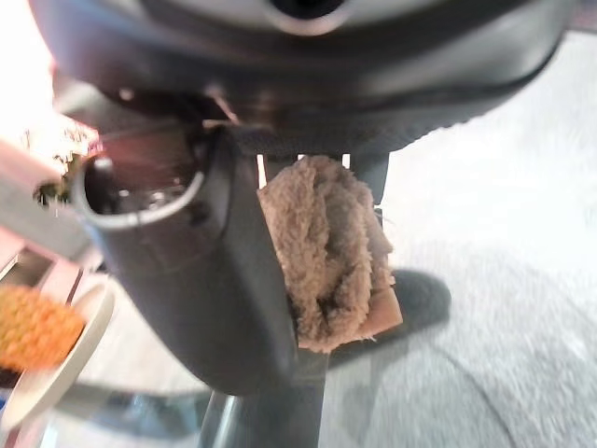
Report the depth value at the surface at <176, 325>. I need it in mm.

I'd say 71 mm.

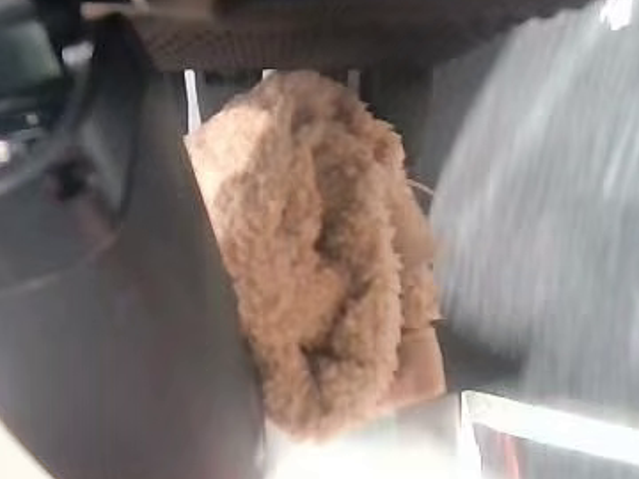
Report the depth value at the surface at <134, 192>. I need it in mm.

I'd say 61 mm.

